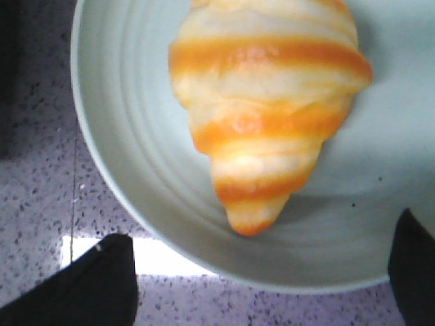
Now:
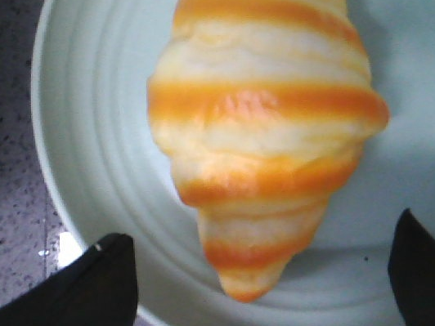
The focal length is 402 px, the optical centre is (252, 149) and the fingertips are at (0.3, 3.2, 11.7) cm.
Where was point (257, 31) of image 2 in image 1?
out of view
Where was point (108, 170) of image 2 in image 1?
[132, 127]
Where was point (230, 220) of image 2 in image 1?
[238, 158]
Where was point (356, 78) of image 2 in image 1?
[345, 38]
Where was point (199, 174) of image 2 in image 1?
[214, 117]
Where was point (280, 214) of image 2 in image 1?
[281, 153]
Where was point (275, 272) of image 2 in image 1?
[275, 207]
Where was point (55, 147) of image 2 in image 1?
[89, 105]
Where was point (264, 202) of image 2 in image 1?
[268, 140]
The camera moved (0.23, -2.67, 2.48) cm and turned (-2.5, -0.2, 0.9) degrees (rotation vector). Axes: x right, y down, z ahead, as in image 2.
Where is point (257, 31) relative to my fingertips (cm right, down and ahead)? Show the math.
Same point in image 1: out of view, so can't triangulate
Depth by eye ≈ 12.1 cm
Right of the camera = (x - centre x) * depth / focal length = (257 - 252) * 12.1 / 402 = 0.2 cm
Down from the camera = (y - centre y) * depth / focal length = (31 - 149) * 12.1 / 402 = -3.6 cm
From the fingertips = (right, down, depth) - fingertips = (0.2, -3.6, 12.1) - (0.3, 3.2, 11.7) = (-0.1, -6.8, 0.4) cm
Would closing now pinch that exact spot? no
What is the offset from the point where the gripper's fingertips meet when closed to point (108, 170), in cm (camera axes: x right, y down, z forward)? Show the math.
Same point in image 1: (132, 127)
Lens distortion: small
Corrected for the turn = (132, 127) rotated by (2.5, 0.2, -0.9) degrees = (133, 111)
Disparity in y = 111 - 170 = -59 px
Pixels from centre = 111 - 149 = -38 px
Depth = (focal length * move down - pixels from centre * move ahead) / disparity = (402 * (-2.67) - (-38) * 2.48) / (-59) = (-1073.34 - (-94.24)) / (-59) = -979.1 / (-59) = 16.6 cm
Right of the camera = (x - centre x) * depth / focal length = (108 - 252) * 16.6 / 402 = -5.9 cm
Down from the camera = (y - centre y) * depth / focal length = (170 - 149) * 16.6 / 402 = 0.9 cm
From the fingertips = (right, down, depth) - fingertips = (-5.9, 0.9, 16.6) - (0.3, 3.2, 11.7) = (-6.2, -2.3, 4.9) cm
Would closing now pinch that exact spot? no
